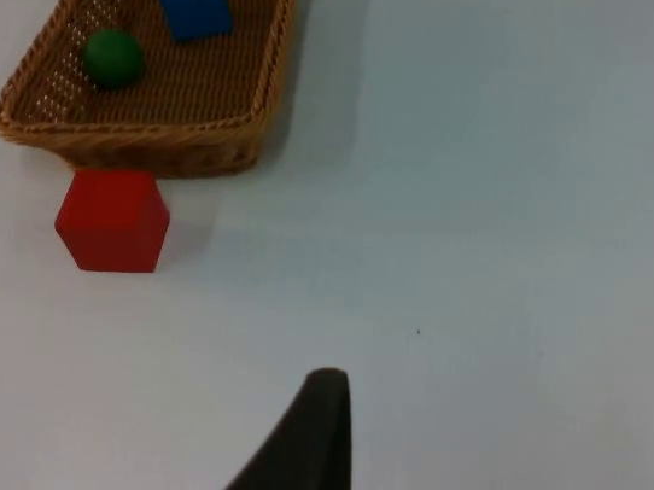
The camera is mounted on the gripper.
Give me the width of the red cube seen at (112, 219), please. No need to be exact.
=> 7 cm
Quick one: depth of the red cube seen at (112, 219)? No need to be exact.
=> 45 cm
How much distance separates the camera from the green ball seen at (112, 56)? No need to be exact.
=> 56 cm
